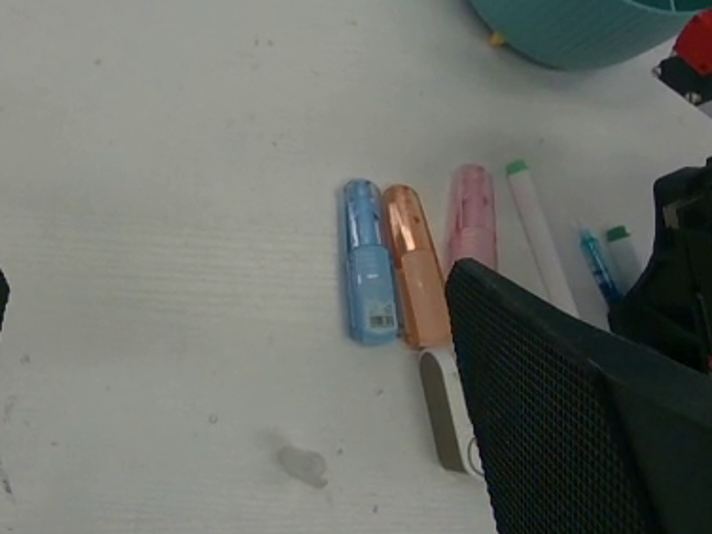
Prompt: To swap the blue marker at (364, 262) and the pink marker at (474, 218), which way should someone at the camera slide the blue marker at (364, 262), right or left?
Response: Right

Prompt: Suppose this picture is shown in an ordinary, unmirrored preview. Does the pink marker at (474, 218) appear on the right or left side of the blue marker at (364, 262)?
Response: Right

